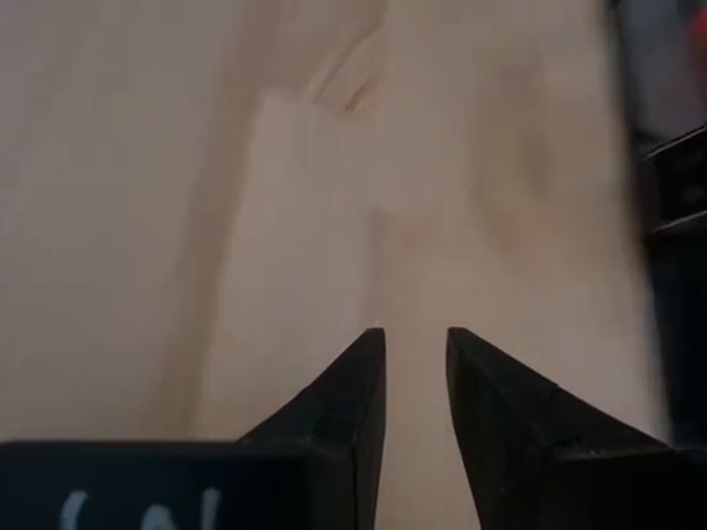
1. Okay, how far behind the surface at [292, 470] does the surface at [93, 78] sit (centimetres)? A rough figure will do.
approx. 12cm
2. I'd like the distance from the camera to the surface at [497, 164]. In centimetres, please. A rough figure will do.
approx. 22cm
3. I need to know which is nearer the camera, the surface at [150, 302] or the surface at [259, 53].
the surface at [150, 302]
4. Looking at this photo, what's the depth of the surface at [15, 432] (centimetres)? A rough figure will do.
approx. 12cm
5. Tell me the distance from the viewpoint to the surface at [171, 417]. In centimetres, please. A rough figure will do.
approx. 13cm
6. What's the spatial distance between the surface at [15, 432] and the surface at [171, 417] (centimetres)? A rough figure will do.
approx. 4cm
